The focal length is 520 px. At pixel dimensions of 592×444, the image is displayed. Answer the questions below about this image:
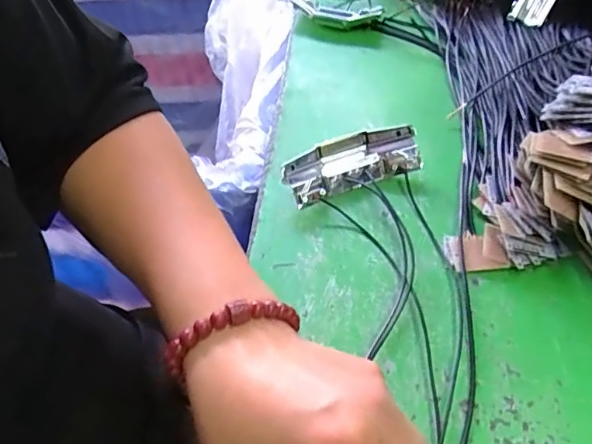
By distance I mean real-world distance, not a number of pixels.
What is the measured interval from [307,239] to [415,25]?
0.292 m

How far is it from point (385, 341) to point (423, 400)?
3.9 centimetres

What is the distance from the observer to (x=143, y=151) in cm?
29.6

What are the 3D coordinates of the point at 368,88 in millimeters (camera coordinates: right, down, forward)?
(65, -119, 459)

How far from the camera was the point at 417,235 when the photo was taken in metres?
0.330

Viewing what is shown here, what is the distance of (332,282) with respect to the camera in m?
0.314

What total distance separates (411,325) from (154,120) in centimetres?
19.8

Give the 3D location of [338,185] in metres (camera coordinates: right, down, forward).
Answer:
(0.030, -0.026, 0.364)

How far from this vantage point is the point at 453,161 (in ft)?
1.234

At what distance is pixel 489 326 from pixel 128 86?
0.253 m

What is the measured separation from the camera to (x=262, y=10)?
2.187 ft

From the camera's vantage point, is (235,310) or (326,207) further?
(326,207)

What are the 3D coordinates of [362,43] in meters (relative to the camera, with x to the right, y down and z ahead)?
(0.067, -0.178, 0.510)

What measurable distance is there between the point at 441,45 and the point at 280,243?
0.276 metres

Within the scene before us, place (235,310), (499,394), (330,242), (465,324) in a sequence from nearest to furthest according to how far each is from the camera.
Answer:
(235,310) < (499,394) < (465,324) < (330,242)

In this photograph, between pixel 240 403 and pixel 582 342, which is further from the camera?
pixel 582 342

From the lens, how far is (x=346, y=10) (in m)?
0.534

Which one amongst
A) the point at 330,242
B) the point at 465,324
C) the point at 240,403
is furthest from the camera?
the point at 330,242

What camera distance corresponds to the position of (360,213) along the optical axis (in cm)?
35.2

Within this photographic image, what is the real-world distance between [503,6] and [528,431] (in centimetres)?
42.2

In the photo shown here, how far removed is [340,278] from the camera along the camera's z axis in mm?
315

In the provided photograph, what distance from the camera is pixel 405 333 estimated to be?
0.935ft

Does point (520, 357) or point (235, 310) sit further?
point (520, 357)
